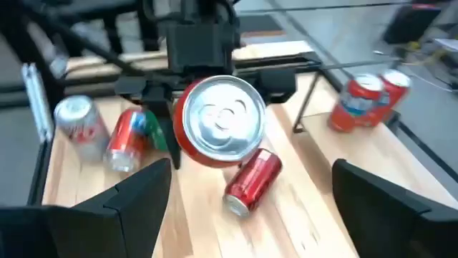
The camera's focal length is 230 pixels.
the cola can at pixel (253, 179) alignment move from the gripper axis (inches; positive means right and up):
1.1, -6.3
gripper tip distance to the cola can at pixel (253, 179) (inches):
11.6
